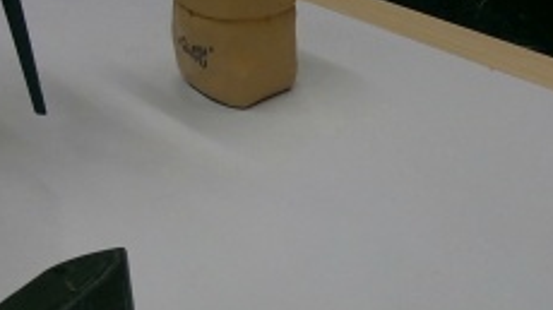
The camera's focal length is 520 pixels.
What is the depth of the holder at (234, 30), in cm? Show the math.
Physical size ≈ 7.8 cm
Edges: (171, 28), (294, 25)
Apparent size = √((294 - 171)² + (28 - 25)²) = 123 px
Depth = focal length × physical size / apparent size = 520 × 7.8 / 123 = 33.0 cm
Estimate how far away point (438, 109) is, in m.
0.343
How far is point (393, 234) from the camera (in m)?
0.255
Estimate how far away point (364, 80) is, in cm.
37.1
